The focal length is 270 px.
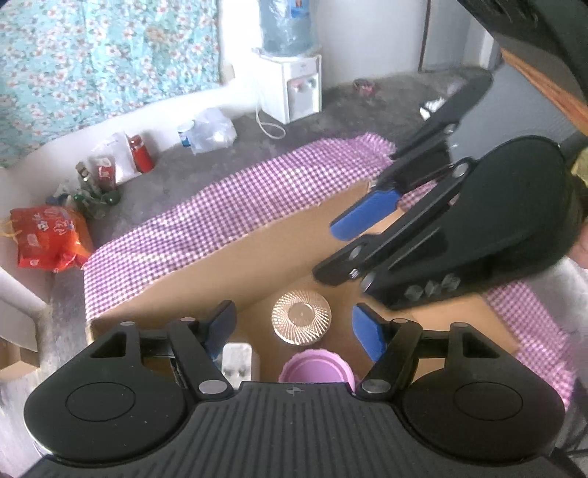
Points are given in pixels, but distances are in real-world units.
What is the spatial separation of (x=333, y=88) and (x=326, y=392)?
67.62 inches

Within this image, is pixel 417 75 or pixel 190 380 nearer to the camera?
pixel 190 380

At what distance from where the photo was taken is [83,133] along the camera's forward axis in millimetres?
876

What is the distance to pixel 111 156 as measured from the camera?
1017mm

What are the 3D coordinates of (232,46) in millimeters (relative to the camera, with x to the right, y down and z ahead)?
(-303, -905, 1000)

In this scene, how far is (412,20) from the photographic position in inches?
50.75

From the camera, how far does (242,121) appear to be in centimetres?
134.9

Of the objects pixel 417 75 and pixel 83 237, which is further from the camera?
pixel 417 75

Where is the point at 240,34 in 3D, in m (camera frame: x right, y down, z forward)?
(-0.265, -0.956, 0.966)

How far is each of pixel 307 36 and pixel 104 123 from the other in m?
1.00

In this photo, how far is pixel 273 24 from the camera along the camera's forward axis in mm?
906

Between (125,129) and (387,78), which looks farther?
(387,78)

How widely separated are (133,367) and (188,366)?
1.6cm

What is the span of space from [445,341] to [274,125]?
1.39 metres

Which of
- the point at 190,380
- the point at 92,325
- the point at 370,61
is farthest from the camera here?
the point at 370,61

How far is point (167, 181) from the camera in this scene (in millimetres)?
1112

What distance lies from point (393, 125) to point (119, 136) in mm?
1372

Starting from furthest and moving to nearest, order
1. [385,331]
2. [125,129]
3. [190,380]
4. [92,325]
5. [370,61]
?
[370,61], [125,129], [92,325], [385,331], [190,380]

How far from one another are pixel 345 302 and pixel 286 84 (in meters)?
1.13

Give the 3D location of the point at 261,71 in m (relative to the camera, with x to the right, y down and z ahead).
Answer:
(-0.180, -0.835, 1.136)

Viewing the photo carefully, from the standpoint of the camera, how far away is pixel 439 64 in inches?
68.09

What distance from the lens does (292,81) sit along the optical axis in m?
1.12

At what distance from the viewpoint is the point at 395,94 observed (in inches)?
58.04
